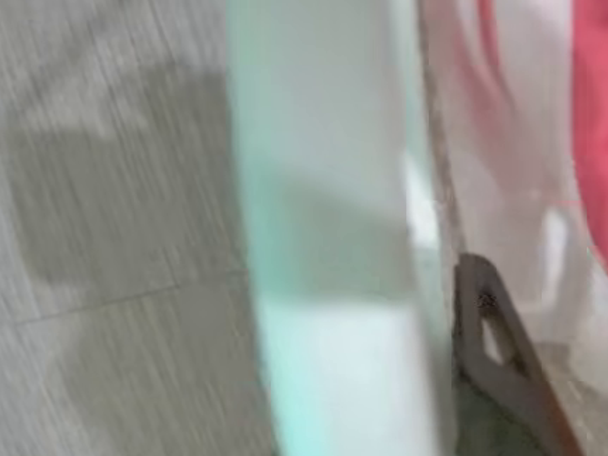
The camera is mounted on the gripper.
### Assess if the spot at pixel x=603, y=174 is at a larger distance from the camera than the spot at pixel x=55, y=60. True or false?
False.

### Going by depth from the camera, is the spot at pixel x=579, y=43 the nearer one relative to the spot at pixel x=206, y=325? True or false?
True.

### What depth would a depth sensor at the camera report for the spot at pixel x=195, y=284? Report lengths in centimeters. Just the number.
23.1

### How far is the spot at pixel x=137, y=367 from me, looking through this camera? Report lengths in centimeters. Just the number.
24.1

### distance camera the spot at pixel x=143, y=4
Report lengths in centimeters. Just the number.
21.1

### How far is the spot at pixel x=195, y=284 from the spot at pixel x=579, y=43? Report lengths in centimeters. Just the number.
14.7

